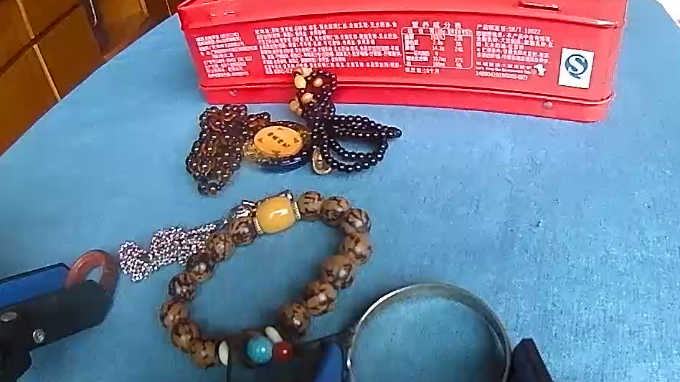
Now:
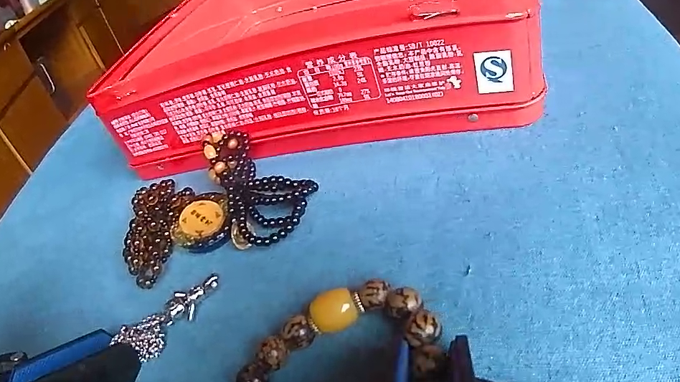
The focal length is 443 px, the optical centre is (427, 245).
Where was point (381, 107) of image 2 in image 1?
[469, 77]
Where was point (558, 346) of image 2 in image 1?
[613, 297]
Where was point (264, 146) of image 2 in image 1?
[349, 91]
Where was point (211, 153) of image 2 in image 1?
[302, 83]
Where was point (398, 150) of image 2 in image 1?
[476, 120]
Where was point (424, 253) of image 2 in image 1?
[498, 204]
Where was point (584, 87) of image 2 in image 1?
[642, 103]
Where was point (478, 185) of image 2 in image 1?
[548, 160]
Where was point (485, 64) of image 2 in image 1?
[570, 59]
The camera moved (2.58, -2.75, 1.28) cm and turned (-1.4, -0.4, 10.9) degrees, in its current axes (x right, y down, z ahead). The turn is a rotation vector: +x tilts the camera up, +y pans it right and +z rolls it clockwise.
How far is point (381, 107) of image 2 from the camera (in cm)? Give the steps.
Match in image 1: (469, 77)
Lens distortion: too large to triangulate
Estimated depth ≈ 18.6 cm
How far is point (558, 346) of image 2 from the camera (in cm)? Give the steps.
Match in image 1: (613, 297)
Lens distortion: too large to triangulate
Estimated depth ≈ 12.4 cm
